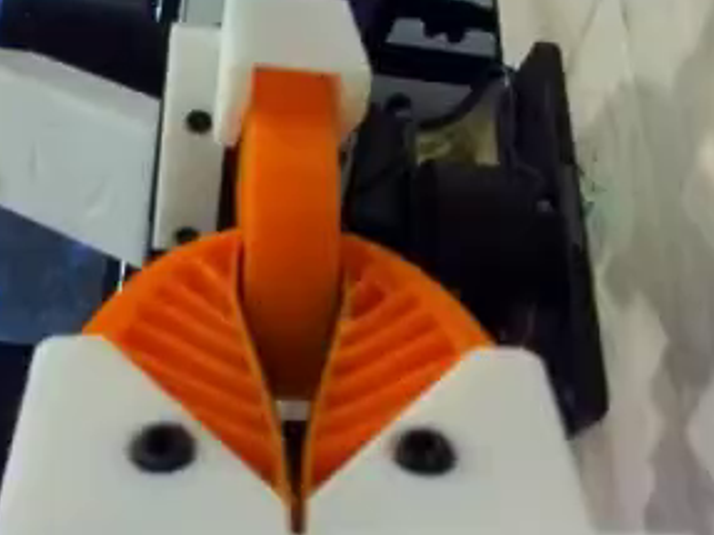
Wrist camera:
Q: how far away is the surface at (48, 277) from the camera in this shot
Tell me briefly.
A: Looks like 2341 mm.
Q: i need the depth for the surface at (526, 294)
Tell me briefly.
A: About 440 mm from the camera.
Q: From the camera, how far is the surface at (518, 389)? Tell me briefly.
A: Estimated at 134 mm.
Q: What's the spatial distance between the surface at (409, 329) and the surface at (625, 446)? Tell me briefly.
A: 267 mm
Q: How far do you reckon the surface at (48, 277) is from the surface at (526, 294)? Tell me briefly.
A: Close to 2099 mm.
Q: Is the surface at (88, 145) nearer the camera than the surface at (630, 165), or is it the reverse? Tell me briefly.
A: The surface at (88, 145), it seems.
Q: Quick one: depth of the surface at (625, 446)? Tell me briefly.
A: Roughly 385 mm.
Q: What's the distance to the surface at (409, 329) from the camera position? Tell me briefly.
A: Approximately 145 mm.
